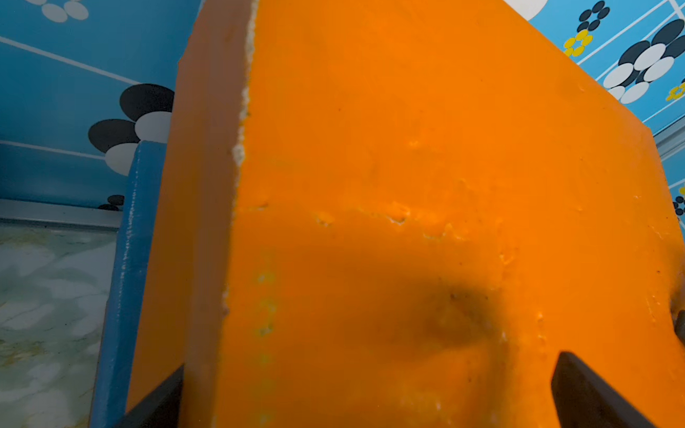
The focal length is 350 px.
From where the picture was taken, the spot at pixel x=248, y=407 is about 72mm away.
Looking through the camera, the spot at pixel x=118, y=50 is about 305mm away.
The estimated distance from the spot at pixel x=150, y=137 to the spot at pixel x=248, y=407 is 383mm.
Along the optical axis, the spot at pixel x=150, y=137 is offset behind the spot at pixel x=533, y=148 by 247mm.
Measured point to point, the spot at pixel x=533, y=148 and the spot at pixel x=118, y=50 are 332mm apart.
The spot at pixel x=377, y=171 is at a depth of 94mm.
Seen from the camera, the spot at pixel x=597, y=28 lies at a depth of 362mm.
